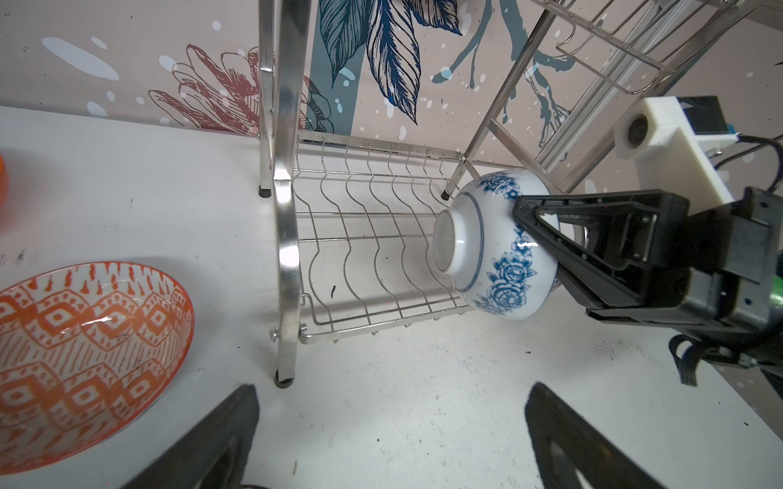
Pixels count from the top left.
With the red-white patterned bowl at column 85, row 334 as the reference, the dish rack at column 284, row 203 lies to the right in the picture.
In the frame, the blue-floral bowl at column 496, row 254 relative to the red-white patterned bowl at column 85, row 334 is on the right.
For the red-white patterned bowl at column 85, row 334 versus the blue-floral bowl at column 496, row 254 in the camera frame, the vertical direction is down.
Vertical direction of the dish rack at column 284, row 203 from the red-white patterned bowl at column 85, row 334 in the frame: up
